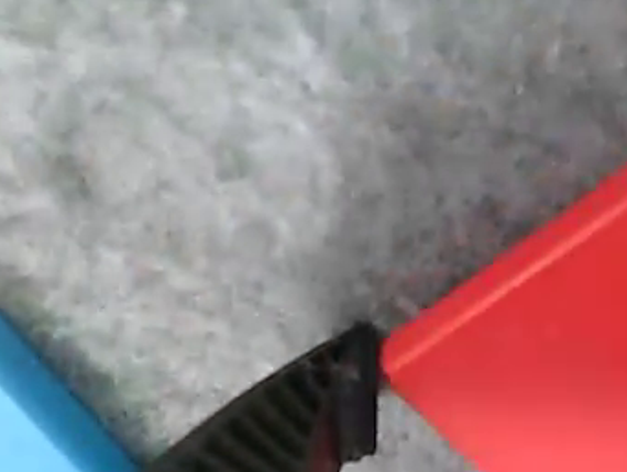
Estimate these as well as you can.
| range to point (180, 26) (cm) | 10 |
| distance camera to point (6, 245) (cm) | 12 |
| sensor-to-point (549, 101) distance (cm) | 10 |
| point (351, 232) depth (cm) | 11 |
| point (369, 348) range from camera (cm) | 11 |
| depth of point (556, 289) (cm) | 10 |
